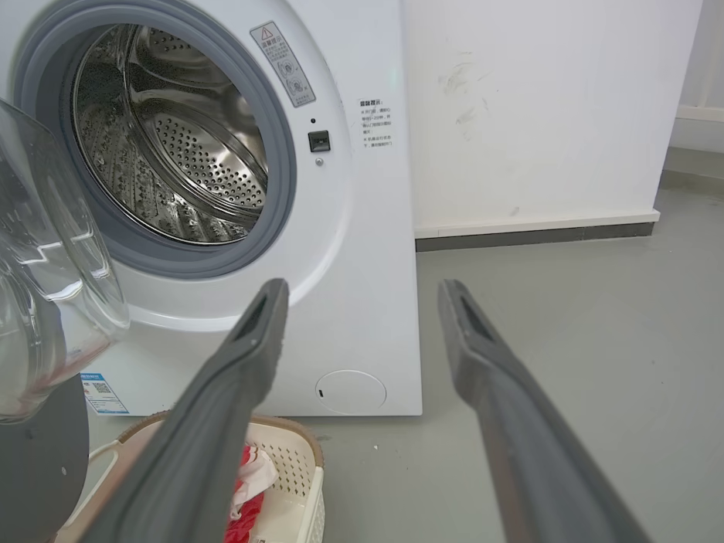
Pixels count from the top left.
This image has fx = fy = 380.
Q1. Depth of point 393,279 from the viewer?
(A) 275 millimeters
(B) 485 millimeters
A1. (B)

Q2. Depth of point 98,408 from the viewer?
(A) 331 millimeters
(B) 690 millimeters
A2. (B)

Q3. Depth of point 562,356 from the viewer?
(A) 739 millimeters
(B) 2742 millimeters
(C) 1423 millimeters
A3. (A)

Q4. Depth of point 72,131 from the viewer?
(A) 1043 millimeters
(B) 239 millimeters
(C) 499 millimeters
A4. (C)

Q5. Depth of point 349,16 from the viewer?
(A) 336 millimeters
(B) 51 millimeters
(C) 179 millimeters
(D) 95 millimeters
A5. (A)

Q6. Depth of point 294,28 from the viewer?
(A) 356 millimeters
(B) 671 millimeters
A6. (A)

